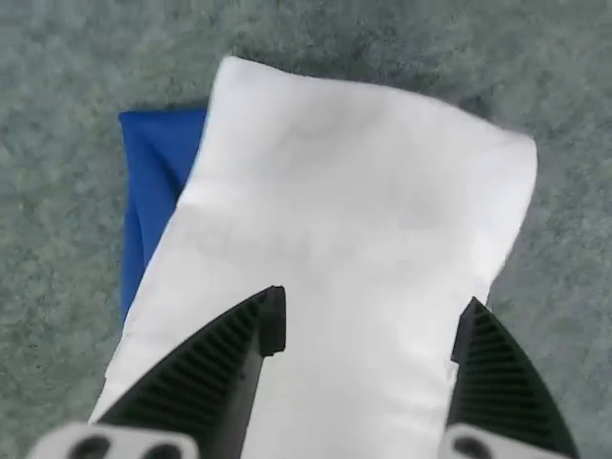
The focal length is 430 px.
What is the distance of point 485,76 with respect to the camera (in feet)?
0.752

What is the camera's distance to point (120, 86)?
0.728ft

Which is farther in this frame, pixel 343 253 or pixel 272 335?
pixel 343 253

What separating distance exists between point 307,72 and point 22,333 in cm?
19.3

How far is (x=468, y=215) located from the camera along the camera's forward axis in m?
0.207

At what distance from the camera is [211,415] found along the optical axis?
84 mm

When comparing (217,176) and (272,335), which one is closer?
(272,335)

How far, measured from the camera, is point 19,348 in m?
0.211

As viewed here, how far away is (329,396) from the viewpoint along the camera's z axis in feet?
0.666

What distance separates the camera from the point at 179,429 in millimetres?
79

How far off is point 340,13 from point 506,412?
0.687 ft

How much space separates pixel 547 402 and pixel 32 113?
0.250 m

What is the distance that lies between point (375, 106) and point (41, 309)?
0.191 m

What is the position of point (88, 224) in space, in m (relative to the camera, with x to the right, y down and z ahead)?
(-0.113, -0.003, 0.217)

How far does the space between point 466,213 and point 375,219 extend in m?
0.043

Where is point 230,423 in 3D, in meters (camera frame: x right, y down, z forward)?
(-0.017, 0.039, 0.088)

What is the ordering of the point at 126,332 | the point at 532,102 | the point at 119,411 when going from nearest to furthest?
the point at 119,411, the point at 126,332, the point at 532,102

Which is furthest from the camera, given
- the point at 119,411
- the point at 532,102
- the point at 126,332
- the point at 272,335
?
the point at 532,102

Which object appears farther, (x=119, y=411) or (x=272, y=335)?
(x=272, y=335)

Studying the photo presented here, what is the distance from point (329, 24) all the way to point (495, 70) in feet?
0.300

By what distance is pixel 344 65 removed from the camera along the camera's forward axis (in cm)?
22.6

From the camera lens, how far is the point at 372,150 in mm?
207

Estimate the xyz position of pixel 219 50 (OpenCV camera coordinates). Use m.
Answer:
(-0.050, -0.094, 0.225)
